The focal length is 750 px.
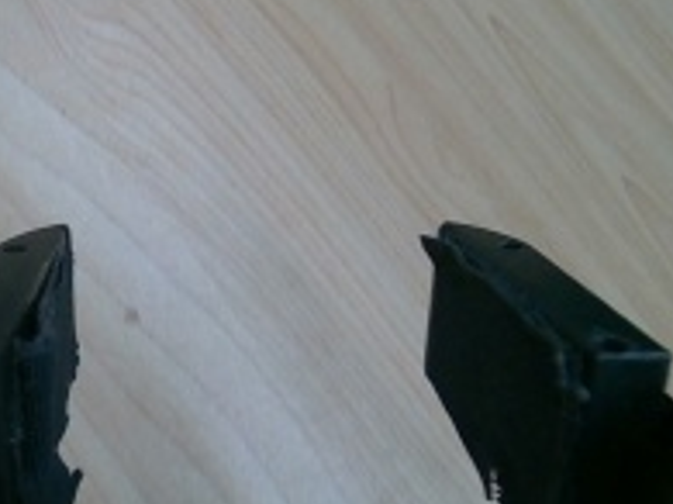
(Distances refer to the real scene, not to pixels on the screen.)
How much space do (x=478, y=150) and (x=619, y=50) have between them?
0.095 m

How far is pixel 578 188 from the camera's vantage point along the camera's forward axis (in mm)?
278

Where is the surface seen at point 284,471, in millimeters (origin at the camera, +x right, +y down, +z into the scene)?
(-14, 55, 192)

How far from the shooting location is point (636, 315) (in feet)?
0.870

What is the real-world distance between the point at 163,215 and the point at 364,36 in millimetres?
105

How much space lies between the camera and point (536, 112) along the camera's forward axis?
11.21 inches

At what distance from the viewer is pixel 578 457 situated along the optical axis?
77 millimetres

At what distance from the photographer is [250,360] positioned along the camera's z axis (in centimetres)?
20.0

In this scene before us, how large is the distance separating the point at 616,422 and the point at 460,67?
0.717 feet

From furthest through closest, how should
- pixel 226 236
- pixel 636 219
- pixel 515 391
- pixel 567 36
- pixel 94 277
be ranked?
pixel 567 36, pixel 636 219, pixel 226 236, pixel 94 277, pixel 515 391

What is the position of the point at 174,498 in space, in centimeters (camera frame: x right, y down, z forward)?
(-3.9, 5.9, 17.7)

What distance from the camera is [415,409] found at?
0.216m

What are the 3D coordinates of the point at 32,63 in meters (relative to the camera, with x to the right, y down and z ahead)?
(-0.088, -0.055, 0.204)

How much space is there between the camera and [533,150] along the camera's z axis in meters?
0.277

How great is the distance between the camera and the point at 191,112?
22.2 centimetres

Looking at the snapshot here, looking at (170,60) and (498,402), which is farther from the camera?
(170,60)

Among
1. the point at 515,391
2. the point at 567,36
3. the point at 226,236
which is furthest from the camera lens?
the point at 567,36

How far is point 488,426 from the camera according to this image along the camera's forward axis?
91 mm

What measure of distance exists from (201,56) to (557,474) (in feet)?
0.609

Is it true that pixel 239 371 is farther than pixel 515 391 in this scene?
Yes

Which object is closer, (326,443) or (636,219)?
(326,443)

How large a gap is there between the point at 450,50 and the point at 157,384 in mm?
165

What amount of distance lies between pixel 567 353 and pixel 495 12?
0.247m
